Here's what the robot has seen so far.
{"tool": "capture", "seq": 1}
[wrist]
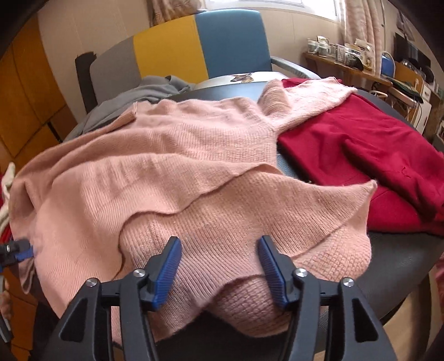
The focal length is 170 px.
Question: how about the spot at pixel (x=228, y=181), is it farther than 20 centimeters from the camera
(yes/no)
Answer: no

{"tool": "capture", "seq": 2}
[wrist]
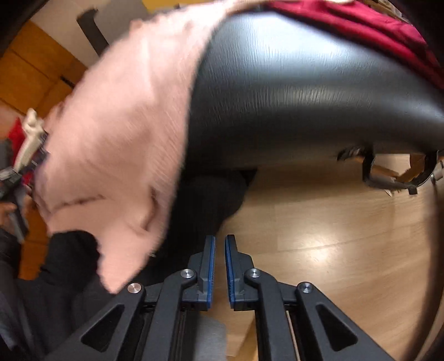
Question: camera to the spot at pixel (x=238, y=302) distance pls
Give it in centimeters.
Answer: 6.9 centimeters

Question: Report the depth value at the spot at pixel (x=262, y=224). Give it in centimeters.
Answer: 22.8 centimeters

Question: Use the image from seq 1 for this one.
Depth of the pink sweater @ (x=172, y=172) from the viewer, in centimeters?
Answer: 13.2 centimeters

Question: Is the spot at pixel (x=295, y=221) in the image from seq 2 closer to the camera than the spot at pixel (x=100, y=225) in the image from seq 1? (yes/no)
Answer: no

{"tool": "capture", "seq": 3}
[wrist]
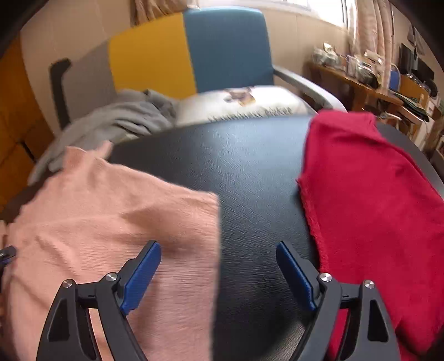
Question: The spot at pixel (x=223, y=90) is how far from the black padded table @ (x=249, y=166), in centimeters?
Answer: 50.1 centimeters

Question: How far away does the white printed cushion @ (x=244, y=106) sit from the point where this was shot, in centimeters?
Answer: 48.9 centimeters

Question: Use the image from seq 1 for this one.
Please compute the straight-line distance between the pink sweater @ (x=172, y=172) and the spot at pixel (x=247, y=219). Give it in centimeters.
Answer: 6.9 centimeters

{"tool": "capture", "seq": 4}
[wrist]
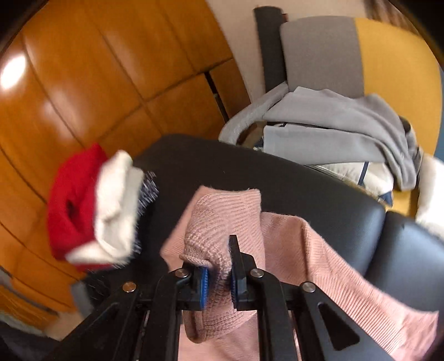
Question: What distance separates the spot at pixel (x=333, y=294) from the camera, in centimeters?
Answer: 12.2 centimeters

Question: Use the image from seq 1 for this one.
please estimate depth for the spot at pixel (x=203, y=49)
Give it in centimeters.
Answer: 68.2 centimeters

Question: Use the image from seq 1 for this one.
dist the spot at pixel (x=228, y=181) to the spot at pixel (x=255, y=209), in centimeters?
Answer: 2.8 centimeters

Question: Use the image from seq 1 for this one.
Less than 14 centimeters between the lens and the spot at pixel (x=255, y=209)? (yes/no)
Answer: yes

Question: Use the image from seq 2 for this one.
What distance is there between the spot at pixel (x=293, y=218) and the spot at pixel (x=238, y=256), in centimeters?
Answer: 14.9 centimeters

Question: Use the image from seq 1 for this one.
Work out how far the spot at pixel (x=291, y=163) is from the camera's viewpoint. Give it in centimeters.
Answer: 18.0 centimeters

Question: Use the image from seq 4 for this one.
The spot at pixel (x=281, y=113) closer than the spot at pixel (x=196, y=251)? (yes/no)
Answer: no

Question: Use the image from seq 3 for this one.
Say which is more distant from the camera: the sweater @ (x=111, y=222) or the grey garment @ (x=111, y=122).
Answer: the grey garment

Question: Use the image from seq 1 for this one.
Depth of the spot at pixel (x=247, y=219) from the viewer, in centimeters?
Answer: 11.3 centimeters

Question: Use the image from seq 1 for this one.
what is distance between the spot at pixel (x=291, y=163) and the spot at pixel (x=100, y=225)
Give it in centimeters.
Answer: 20.1 centimeters

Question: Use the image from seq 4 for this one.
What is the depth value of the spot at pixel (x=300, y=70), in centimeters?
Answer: 55.0 centimeters

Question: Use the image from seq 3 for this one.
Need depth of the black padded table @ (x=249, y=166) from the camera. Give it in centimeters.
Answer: 20.7 centimeters

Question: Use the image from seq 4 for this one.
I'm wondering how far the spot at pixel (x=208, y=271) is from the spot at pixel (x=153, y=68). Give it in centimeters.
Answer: 102.8 centimeters

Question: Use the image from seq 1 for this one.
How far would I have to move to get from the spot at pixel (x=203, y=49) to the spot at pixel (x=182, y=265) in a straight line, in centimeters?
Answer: 101.3 centimeters

